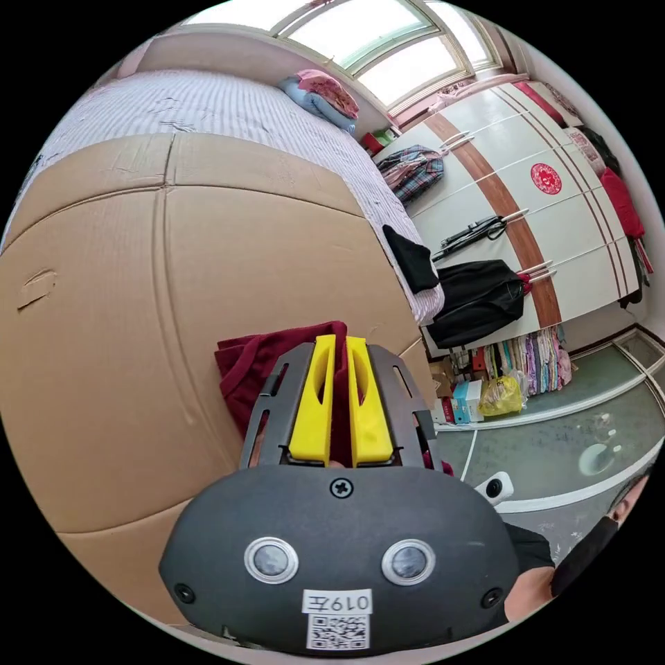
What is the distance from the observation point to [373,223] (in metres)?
1.169

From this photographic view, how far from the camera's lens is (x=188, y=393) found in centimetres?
31.1

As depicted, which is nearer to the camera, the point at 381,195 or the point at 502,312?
the point at 381,195

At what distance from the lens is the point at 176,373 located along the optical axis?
30.6cm

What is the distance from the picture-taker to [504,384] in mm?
2250

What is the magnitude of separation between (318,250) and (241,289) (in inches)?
14.23

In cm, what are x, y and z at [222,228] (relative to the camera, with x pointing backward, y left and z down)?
(-44.7, 32.2, -30.9)

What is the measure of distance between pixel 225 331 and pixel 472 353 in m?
3.603

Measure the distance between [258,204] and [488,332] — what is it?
2961mm

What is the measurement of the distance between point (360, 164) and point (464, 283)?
6.676ft

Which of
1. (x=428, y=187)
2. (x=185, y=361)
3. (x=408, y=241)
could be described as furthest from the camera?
(x=428, y=187)

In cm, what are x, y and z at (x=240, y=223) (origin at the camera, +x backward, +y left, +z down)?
(-49.0, 29.1, -34.7)

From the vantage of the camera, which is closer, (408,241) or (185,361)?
(185,361)

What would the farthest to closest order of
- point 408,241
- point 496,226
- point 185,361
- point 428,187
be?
point 428,187 → point 496,226 → point 408,241 → point 185,361

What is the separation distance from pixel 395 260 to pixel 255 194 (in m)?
0.974

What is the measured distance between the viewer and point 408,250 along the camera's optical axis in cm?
130.6

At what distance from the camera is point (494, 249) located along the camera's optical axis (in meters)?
2.080

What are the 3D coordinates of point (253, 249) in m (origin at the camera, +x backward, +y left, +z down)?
(-0.499, 0.241, -0.254)

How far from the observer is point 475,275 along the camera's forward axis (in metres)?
2.238

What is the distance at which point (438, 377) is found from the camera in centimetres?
280.2

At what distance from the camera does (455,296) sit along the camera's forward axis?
246.2cm

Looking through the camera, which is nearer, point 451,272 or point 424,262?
point 424,262

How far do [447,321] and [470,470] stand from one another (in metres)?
2.118
